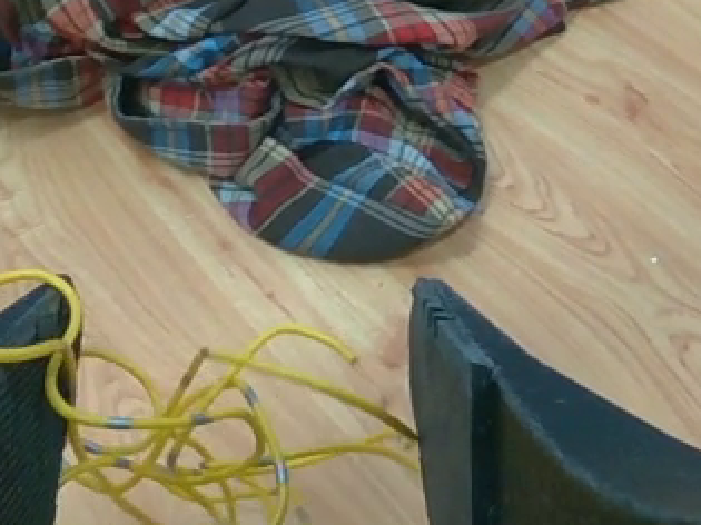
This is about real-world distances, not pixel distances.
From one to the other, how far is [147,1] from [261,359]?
193mm

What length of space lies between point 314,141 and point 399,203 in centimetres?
6.3

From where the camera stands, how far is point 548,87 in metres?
0.51

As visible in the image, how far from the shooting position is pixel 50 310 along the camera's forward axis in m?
0.13

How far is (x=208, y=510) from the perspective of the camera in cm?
39.0

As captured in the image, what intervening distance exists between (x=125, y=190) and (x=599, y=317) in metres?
0.24

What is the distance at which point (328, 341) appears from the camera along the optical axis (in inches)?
16.91

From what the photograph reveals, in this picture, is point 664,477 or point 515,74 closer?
point 664,477

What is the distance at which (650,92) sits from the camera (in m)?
0.50

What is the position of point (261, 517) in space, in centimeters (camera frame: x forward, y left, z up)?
(38.7, 3.6, -10.0)

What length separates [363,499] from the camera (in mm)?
388

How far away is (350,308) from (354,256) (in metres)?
0.03

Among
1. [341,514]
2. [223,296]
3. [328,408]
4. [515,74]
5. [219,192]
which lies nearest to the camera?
[341,514]

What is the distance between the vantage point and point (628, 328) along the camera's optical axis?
0.42 m

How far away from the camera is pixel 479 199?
1.505 ft

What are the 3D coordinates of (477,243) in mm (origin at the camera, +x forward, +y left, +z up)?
(455, -58, 10)

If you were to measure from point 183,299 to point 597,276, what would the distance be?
0.19 metres

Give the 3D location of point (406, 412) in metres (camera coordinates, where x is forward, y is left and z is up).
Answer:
(0.408, -0.022, -0.062)

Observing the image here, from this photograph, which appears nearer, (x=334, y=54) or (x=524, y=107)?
(x=334, y=54)

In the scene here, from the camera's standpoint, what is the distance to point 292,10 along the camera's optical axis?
1.484 ft

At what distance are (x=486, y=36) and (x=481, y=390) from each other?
16.37 inches

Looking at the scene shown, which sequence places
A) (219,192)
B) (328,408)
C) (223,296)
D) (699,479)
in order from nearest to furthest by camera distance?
1. (699,479)
2. (328,408)
3. (223,296)
4. (219,192)

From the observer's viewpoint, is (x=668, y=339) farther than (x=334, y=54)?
No
